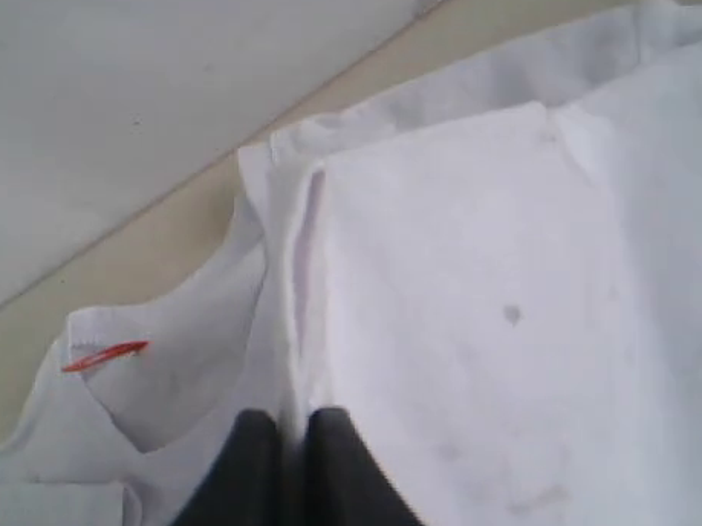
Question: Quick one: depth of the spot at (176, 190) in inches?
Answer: 15.1

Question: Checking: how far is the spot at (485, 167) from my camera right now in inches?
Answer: 8.2

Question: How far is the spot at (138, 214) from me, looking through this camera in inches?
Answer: 16.0

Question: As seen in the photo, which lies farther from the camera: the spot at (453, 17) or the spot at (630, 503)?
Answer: spot at (453, 17)

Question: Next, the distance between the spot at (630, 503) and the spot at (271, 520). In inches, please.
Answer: 4.8

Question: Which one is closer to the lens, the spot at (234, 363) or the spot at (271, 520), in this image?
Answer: spot at (271, 520)

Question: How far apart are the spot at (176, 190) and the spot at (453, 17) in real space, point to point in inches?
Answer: 6.8

